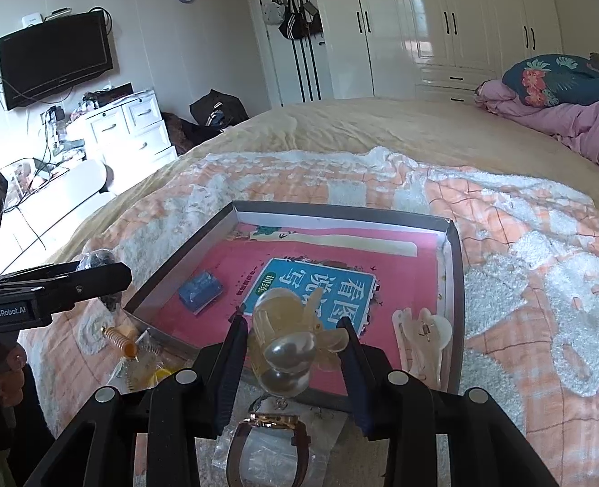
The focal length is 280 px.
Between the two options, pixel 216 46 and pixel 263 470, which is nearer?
pixel 263 470

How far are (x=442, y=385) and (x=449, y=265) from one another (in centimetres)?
14.3

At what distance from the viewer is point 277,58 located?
2886 mm

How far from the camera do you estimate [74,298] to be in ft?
0.393

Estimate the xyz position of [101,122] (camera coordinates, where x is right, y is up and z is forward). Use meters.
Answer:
(-1.051, 0.665, 1.104)

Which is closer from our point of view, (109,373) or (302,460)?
(302,460)

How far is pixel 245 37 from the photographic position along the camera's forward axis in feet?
8.333

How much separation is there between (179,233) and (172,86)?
2064mm

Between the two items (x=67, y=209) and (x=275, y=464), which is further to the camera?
(x=67, y=209)

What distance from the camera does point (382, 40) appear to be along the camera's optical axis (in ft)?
6.356

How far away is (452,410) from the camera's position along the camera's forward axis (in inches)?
2.48

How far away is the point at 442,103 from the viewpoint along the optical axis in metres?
1.313

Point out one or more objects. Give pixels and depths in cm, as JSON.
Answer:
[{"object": "translucent pearl hair clip", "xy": [290, 348], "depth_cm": 8.7}, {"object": "pink book", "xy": [326, 270], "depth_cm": 29.8}, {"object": "blue packet", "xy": [199, 291], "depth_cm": 26.8}, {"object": "brown-strap watch", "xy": [267, 461], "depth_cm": 14.6}]

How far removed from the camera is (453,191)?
366 millimetres

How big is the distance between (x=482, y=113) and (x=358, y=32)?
1.580m

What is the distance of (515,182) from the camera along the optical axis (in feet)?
1.344

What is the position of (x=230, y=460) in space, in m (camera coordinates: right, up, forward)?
(-0.043, -0.137, 0.132)

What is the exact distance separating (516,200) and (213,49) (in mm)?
2823
